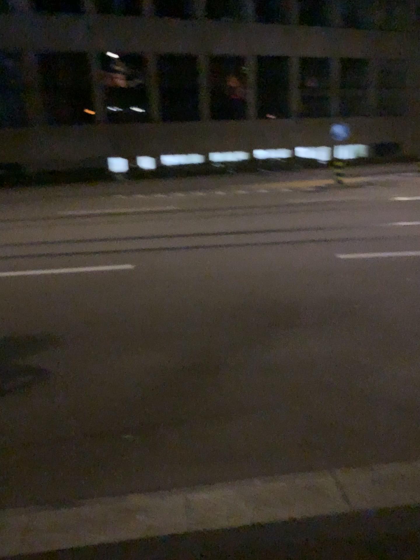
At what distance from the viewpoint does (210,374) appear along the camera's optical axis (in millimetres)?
3523

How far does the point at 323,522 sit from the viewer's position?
1991 mm

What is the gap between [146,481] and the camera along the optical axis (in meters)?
2.43

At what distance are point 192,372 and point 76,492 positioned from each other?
137cm

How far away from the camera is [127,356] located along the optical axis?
12.7 ft

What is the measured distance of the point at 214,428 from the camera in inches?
113

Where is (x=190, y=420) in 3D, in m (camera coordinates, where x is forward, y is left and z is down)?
(2.96, 0.12, 0.92)

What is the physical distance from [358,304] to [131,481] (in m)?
2.92

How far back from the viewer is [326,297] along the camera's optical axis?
15.5ft

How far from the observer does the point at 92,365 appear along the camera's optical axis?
376cm

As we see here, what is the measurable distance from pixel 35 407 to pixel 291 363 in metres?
1.87

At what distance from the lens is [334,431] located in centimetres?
277

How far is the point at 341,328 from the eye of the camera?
4.13 m

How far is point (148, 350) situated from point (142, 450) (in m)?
1.32

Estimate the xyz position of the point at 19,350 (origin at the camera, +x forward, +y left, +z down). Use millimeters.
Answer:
(4145, 1670, 672)

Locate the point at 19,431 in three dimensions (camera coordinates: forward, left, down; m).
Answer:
(2.97, 1.20, 0.99)

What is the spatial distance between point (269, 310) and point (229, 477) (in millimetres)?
2290

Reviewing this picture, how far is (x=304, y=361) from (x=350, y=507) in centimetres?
159
